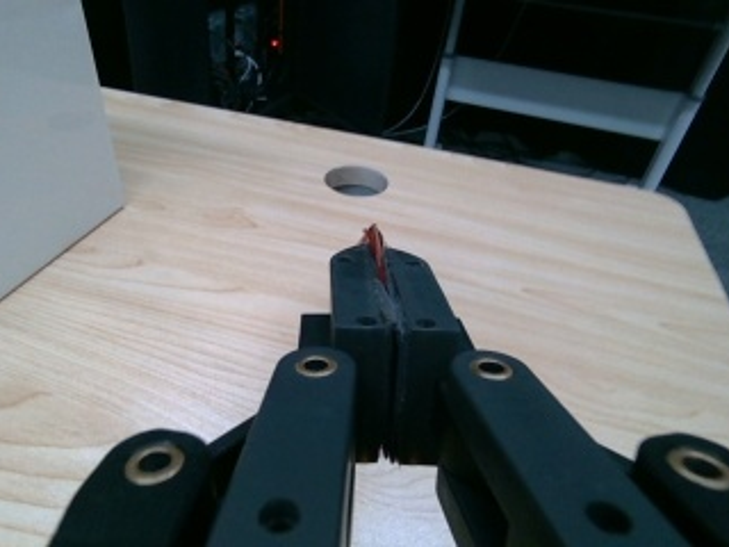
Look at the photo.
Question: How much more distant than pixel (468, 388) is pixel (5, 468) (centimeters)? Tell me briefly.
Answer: Estimated 11.2 cm.

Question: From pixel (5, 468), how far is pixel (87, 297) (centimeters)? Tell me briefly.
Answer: Around 9.9 cm, point to point.

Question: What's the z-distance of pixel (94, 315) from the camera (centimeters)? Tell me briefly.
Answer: Looks like 24.8 cm.

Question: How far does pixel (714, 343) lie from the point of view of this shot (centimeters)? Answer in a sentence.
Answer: I'd estimate 28.3 cm.

